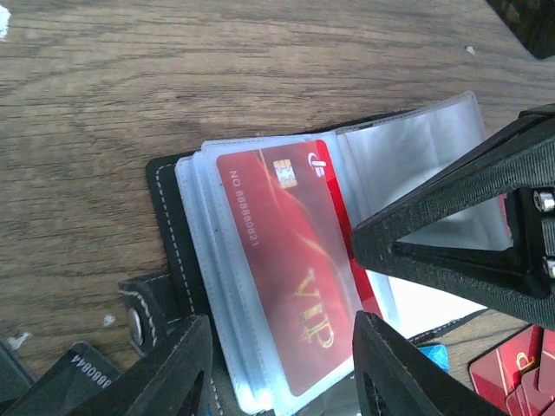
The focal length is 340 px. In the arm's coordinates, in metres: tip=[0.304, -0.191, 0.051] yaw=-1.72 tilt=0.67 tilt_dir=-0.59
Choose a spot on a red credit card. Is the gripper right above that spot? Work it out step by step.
Red credit card: at (282, 188)
Going straight down, the gripper lands at: (260, 321)
Error right in the image ~ 0.008 m
Error up in the image ~ 0.048 m
Image right, in the arm's axes = (cos(yaw), sin(yaw)) = (cos(-1.72), sin(-1.72)) = (-0.149, -0.989)
Image up, in the arm's axes = (-sin(yaw), cos(yaw)) = (0.989, -0.149)
Move = error right * image right + error up * image up = 0.008 * (-0.149, -0.989) + 0.048 * (0.989, -0.149) = (0.046, -0.015) m
Target = tip + move = (0.304, -0.191) + (0.046, -0.015) = (0.350, -0.206) m
Length of the move = sqrt(0.046**2 + (-0.015)**2) = 0.048 m
Lined up (within 0.02 m)? 0.048 >= 0.02, so no
